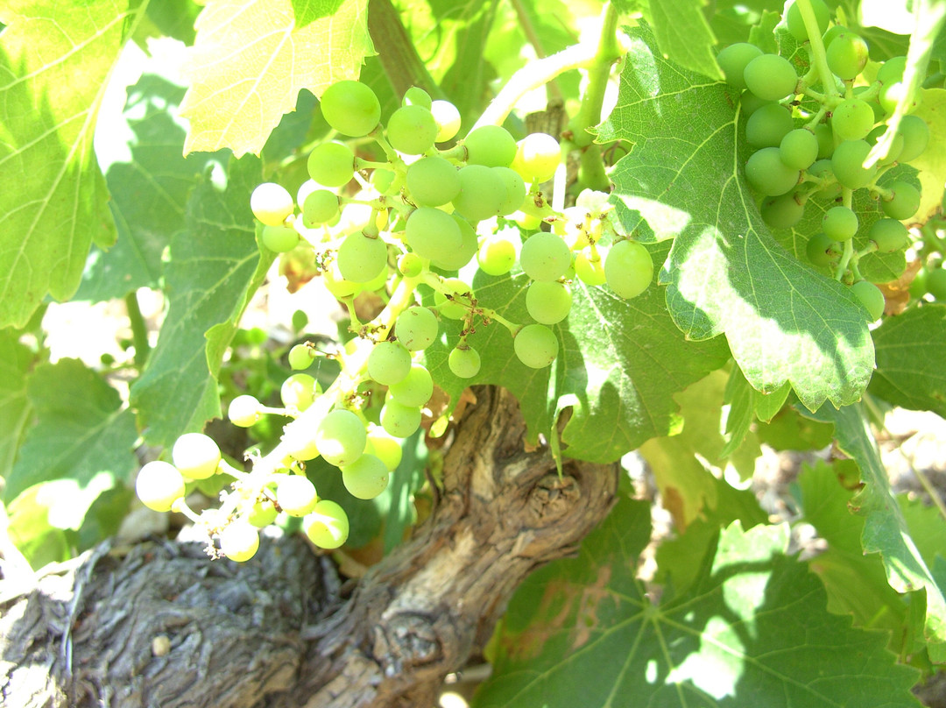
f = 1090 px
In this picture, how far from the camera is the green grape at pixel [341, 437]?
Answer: 24.5 centimetres
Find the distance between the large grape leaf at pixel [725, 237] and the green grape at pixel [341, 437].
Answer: 10.7 centimetres
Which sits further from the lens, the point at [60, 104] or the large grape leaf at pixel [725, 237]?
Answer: the point at [60, 104]
